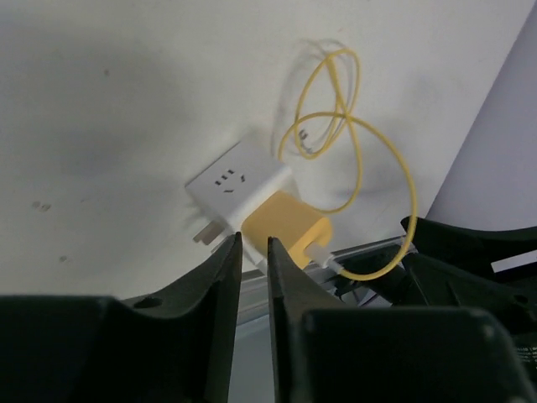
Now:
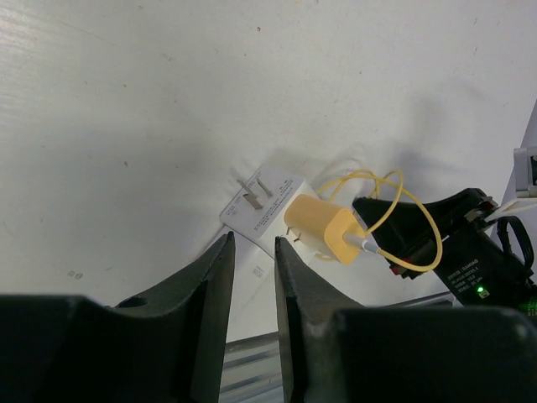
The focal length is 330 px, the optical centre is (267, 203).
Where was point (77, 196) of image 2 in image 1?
[44, 108]
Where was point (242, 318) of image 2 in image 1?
hidden
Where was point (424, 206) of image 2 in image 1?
moved
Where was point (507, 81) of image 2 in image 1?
[489, 35]
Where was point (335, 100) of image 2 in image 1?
[339, 28]
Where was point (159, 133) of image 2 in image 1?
[148, 38]
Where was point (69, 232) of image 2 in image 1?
[33, 153]
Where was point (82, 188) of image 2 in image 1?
[50, 99]
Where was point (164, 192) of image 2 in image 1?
[151, 115]
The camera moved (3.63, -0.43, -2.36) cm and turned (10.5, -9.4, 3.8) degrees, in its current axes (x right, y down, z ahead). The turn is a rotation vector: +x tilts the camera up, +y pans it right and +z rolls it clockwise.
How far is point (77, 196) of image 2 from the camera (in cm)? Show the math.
In image 1: (44, 108)
Lens distortion: small
With the camera's turn undone = (44, 108) rotated by (-10.5, 9.4, -3.8) degrees = (118, 188)
Shift in x = 118 - 77 = 41 px
Pixels from centre = 118 - 267 = -149 px
Depth = (focal length * move right - pixels from centre * move ahead) / shift = (330 * 3.63 - (-149) * (-2.36)) / 41 = (1197.9 - 351.64) / 41 = 846.26 / 41 = 20.6 cm
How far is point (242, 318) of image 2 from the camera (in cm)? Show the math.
In image 1: hidden, so can't triangulate
Depth by eye: about 32.6 cm
